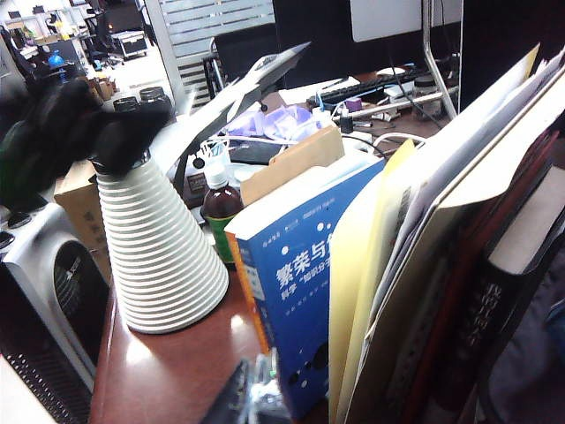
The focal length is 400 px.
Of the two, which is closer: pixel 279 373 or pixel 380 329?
pixel 380 329

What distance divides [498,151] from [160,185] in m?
0.437

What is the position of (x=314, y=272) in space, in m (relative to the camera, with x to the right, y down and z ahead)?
(0.026, 0.060, 0.387)

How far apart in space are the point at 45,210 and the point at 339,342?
50.9cm

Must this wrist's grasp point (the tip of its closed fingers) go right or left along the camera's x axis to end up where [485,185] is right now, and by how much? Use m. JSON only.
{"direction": "right", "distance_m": 0.088}

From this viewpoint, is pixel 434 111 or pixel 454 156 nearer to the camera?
pixel 454 156

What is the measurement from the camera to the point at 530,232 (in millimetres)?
269

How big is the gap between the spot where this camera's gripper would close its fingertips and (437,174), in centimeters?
12.8

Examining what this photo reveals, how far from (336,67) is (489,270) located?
2.857 feet

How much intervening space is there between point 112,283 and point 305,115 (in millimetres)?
596

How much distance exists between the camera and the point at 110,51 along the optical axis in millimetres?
5438

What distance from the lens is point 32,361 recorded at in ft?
1.919

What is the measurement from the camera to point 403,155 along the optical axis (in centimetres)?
20.1

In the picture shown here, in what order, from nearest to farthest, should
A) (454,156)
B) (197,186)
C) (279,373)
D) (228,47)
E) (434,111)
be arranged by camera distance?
(454,156)
(279,373)
(197,186)
(434,111)
(228,47)

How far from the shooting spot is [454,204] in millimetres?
160

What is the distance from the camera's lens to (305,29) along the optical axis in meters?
0.964

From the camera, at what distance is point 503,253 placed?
0.838ft

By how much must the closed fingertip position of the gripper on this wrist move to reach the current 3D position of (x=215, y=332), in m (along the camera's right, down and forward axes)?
(-0.092, 0.133, 0.468)

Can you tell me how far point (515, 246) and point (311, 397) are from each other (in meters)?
0.279

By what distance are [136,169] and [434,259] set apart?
1.253ft

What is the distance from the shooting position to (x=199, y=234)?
0.595 meters

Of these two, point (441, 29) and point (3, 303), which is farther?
point (441, 29)

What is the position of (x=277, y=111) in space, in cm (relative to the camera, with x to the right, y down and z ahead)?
(-2.5, -25.2, 102.2)

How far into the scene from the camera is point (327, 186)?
376 millimetres

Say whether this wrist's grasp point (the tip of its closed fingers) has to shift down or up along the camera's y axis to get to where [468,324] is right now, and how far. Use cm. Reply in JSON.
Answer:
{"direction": "down", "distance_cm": 4.2}

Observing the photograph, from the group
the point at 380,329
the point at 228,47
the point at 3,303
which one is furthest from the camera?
the point at 228,47

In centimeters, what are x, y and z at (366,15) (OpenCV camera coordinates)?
(18.8, -46.3, 95.7)
